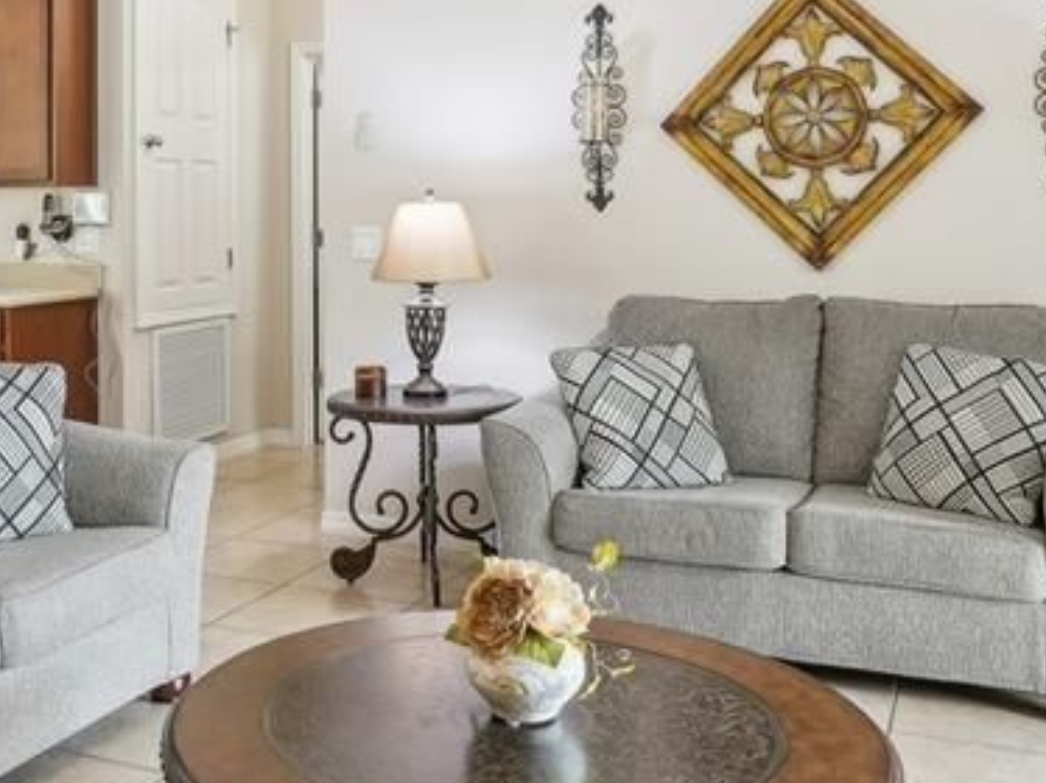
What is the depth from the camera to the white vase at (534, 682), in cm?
206.4
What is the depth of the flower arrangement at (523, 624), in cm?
203.3
